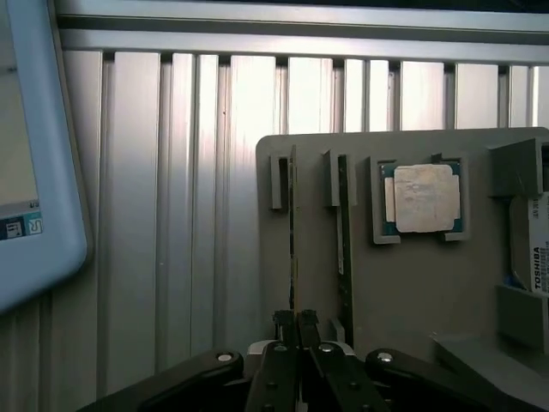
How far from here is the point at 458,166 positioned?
0.718ft

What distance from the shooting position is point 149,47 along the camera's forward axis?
0.763 feet

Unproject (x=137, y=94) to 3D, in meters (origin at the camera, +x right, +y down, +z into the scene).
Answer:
(-0.094, -0.080, 0.232)

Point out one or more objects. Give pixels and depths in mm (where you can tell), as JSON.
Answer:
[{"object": "ram", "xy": [292, 231]}, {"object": "grey fixture plate", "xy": [413, 291], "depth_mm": 228}]

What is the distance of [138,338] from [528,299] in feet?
0.825

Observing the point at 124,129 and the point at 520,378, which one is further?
the point at 124,129

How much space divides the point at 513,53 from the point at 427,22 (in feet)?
0.218

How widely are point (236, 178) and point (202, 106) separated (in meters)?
0.056

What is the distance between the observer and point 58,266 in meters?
0.194

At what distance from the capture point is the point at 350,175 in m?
0.205

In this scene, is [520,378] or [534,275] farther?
[534,275]

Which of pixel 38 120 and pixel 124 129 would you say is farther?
pixel 124 129

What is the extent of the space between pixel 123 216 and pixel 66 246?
0.043m

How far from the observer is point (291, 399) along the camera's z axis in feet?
0.259

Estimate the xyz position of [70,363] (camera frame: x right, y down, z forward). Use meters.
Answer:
(-0.138, 0.105, 0.228)

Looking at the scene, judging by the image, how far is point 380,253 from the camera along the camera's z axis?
0.227 metres

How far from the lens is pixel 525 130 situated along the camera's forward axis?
9.25 inches

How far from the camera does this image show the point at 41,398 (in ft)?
0.749
